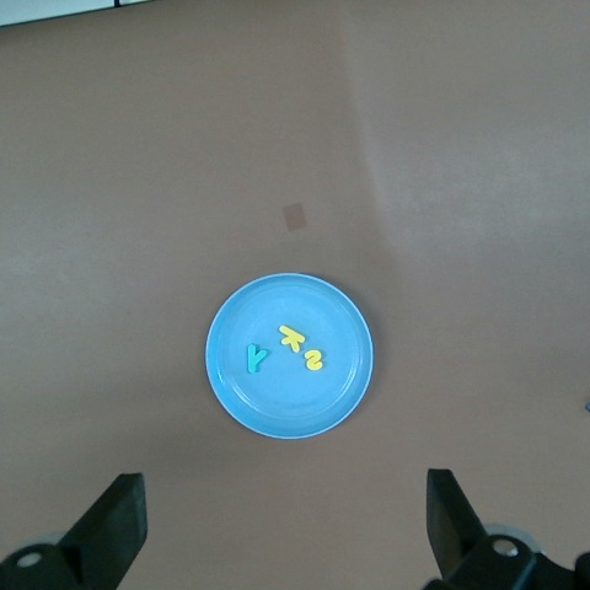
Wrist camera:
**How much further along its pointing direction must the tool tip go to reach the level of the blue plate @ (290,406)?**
Close to 0.412 meters.

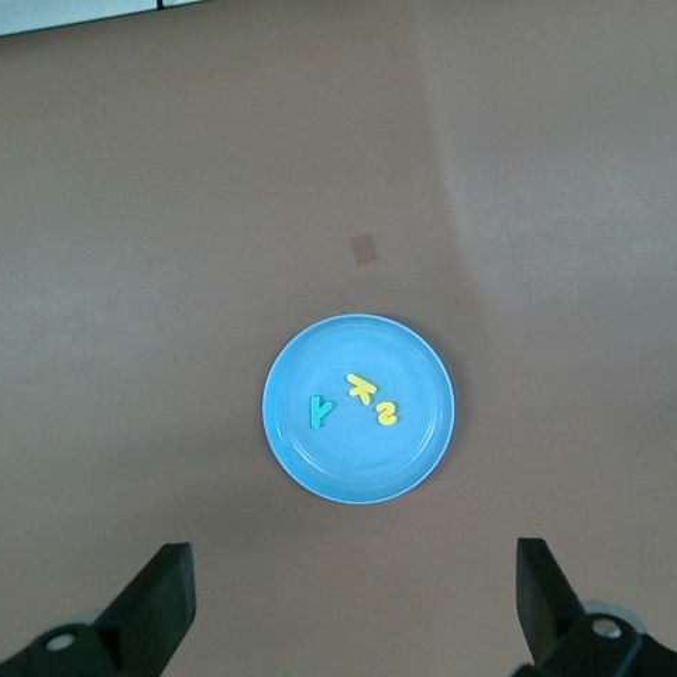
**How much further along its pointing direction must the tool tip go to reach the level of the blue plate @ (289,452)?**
Close to 0.406 meters.

